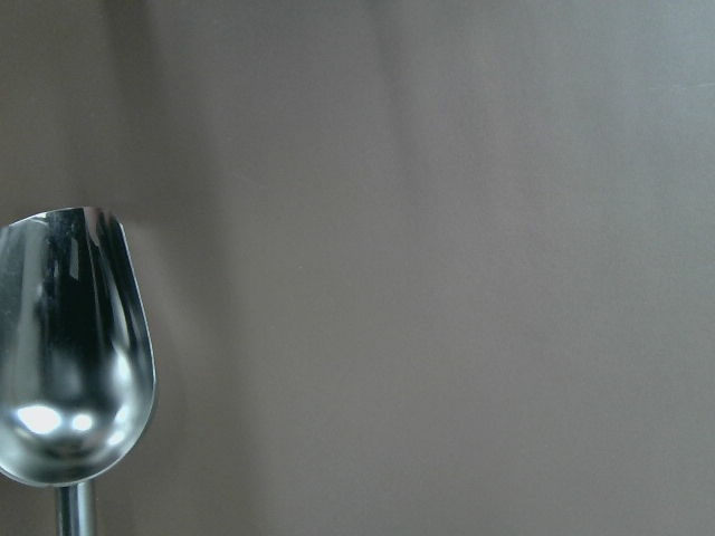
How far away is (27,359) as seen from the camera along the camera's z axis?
0.27 m

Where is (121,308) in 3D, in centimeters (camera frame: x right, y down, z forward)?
(-13.1, 2.3, 28.6)

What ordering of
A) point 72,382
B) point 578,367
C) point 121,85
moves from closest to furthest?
1. point 72,382
2. point 121,85
3. point 578,367

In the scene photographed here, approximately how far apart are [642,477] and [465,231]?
196 mm

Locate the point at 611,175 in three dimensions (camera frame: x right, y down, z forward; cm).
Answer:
(15.4, -5.5, 31.5)

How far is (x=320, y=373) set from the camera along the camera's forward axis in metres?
0.32

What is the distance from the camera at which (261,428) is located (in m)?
0.32

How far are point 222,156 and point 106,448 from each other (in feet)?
0.56

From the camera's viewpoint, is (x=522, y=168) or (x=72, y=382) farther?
(x=522, y=168)

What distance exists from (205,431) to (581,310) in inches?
9.56

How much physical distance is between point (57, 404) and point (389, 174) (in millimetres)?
221

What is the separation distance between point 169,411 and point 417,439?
15.2 centimetres

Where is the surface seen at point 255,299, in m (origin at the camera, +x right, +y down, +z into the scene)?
(-0.062, 0.020, 0.310)

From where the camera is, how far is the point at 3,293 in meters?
0.28

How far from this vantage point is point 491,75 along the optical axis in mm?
308

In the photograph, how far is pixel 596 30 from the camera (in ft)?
1.01

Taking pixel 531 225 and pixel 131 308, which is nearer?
pixel 131 308

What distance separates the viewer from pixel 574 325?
0.32 meters

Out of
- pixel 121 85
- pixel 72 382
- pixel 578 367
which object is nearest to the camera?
pixel 72 382

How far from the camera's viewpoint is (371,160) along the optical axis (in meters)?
0.31

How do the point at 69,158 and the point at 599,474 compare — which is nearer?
the point at 69,158

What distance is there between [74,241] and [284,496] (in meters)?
0.19

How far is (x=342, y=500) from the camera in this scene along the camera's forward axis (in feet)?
1.05
